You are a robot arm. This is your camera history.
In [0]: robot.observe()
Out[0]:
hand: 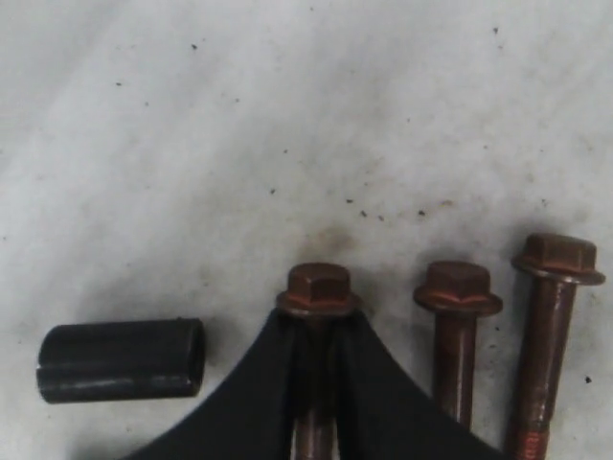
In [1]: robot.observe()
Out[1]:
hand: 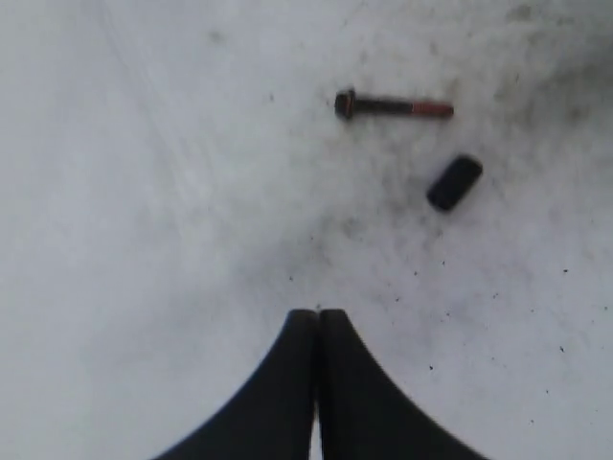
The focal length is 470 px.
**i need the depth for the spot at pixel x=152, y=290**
roughly 27 centimetres

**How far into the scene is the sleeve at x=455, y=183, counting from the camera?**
roughly 28 centimetres

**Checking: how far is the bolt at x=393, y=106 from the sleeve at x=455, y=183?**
roughly 6 centimetres

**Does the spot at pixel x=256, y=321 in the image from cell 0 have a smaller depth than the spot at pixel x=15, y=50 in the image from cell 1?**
yes

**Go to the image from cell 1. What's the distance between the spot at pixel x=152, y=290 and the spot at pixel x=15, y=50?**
roughly 17 centimetres

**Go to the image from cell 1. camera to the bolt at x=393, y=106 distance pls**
roughly 29 centimetres

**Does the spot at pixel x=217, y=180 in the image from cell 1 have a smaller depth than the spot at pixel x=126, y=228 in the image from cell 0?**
no

